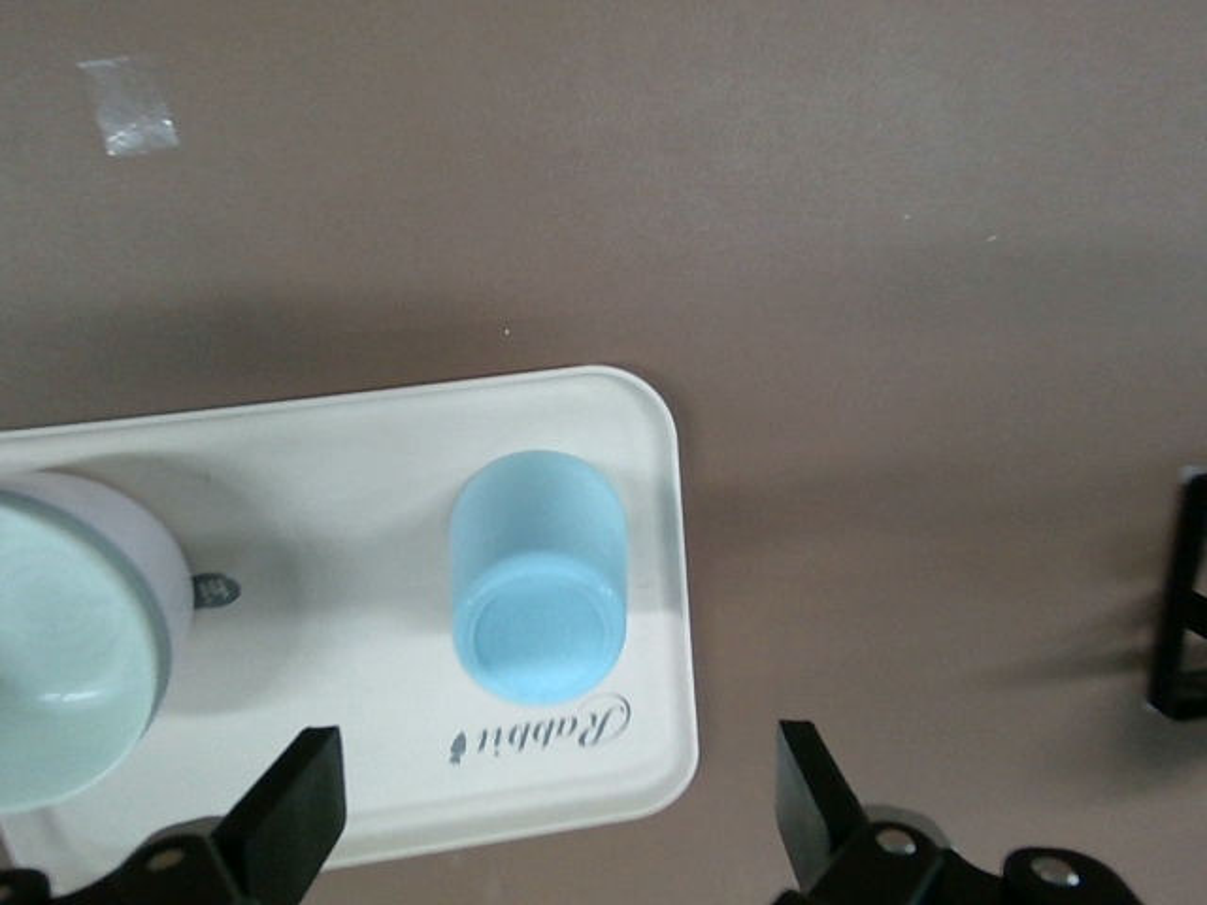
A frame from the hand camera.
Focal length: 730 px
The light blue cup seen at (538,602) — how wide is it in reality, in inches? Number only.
2

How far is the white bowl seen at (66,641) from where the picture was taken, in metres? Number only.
0.29

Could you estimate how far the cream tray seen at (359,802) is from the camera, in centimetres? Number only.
34

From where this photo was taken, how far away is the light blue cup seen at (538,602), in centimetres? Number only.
23

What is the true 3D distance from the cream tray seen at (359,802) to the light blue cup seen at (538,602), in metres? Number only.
0.19

